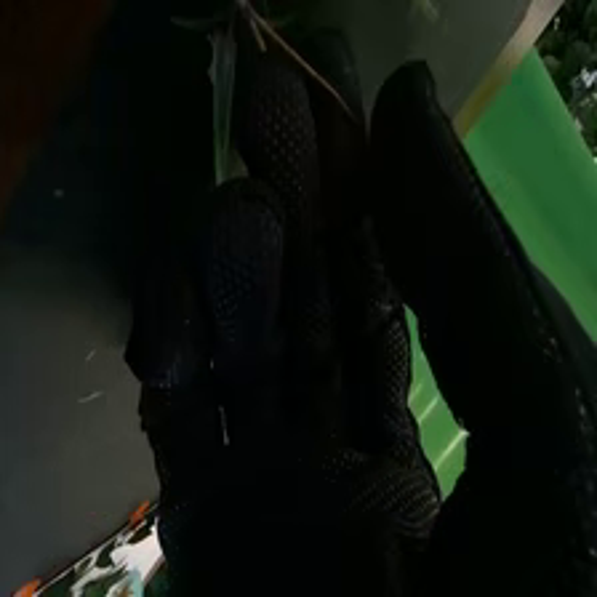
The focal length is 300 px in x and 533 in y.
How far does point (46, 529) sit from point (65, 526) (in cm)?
1.5

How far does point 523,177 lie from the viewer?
1274mm

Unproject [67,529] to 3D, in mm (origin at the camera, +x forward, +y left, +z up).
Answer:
(183, 143, -80)

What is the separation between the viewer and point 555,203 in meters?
1.250

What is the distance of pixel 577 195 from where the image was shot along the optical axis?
4.078 feet

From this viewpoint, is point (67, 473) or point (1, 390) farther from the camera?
point (67, 473)

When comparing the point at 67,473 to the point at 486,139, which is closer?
the point at 67,473

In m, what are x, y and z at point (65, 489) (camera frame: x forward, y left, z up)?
(0.155, 0.123, -0.057)

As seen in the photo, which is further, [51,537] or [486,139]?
[486,139]

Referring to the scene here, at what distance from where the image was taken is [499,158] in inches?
51.05

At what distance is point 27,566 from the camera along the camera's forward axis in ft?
0.580

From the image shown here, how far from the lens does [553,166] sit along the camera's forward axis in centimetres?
126.0

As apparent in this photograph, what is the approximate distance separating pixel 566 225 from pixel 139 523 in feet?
5.281

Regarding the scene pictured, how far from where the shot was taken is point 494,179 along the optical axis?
1.292 m

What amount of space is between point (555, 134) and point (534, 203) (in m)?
0.192

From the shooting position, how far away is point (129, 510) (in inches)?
9.18
